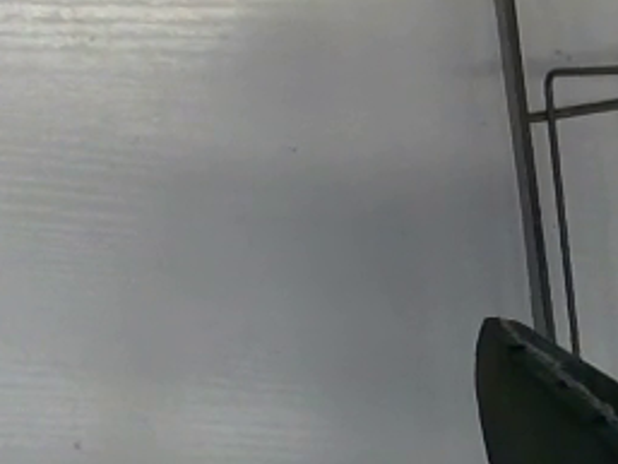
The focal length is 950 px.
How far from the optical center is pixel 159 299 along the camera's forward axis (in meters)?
0.326

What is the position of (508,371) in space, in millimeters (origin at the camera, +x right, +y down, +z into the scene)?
(28, 19, 134)

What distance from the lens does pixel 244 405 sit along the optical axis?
33.5 cm

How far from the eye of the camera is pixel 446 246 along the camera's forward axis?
327 mm

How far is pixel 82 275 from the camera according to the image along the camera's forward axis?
32.3cm

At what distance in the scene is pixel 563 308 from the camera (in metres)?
0.331

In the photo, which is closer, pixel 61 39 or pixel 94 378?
pixel 61 39

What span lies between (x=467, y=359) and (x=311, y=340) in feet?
0.181

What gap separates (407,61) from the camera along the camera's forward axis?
1.030 ft

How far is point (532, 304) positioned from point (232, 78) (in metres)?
0.129

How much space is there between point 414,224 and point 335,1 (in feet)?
0.260

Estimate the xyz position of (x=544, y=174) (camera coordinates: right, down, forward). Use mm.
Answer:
(79, -19, 322)

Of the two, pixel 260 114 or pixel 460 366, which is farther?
pixel 460 366

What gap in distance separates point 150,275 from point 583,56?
16.2 cm

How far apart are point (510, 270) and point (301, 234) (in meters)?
0.073

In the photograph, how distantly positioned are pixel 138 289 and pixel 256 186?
0.055 meters

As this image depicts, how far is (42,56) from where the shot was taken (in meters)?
0.308

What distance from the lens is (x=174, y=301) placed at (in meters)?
0.327

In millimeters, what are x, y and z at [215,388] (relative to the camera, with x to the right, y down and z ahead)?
(-33, 55, 334)

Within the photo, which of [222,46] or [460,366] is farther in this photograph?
[460,366]

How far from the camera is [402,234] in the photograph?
325 millimetres
